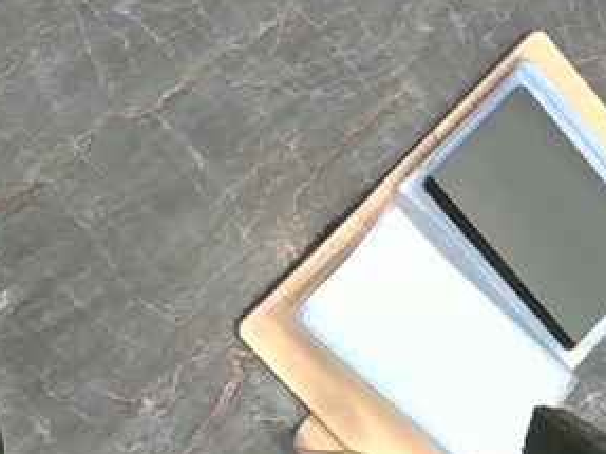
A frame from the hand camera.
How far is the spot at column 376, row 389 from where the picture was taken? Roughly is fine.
Depth: 31 cm.

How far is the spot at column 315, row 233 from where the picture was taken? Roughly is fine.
Depth: 32 cm.

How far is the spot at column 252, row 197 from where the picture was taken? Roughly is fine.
Depth: 32 cm.

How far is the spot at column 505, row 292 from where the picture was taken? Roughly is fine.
Depth: 33 cm.

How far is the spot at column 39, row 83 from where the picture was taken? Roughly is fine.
Depth: 30 cm.

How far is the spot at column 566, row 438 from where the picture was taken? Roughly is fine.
Depth: 13 cm.

